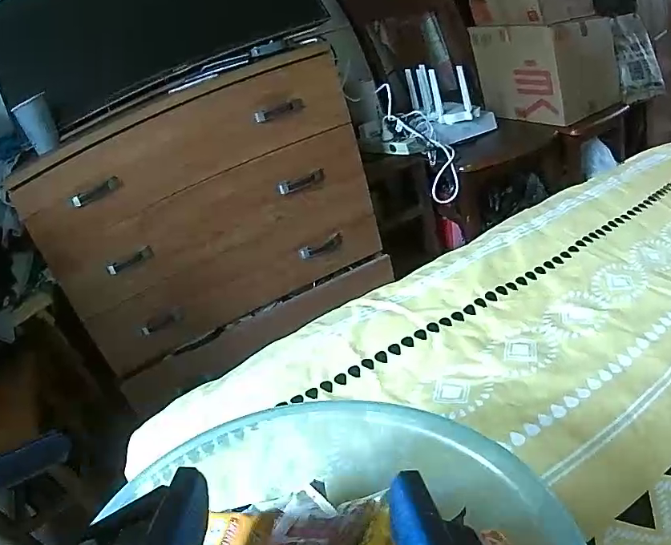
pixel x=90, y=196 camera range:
91.4 cm.
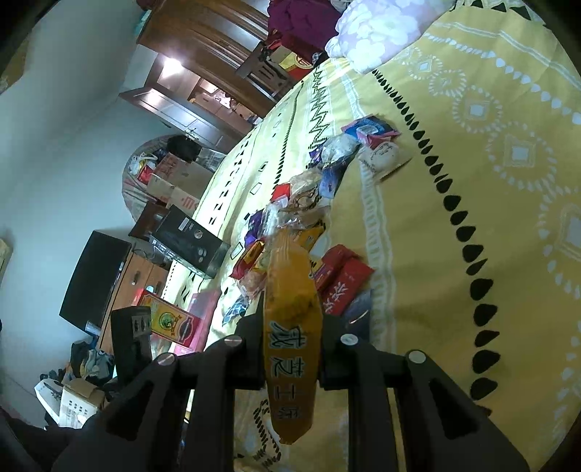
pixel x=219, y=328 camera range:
37.8 cm.
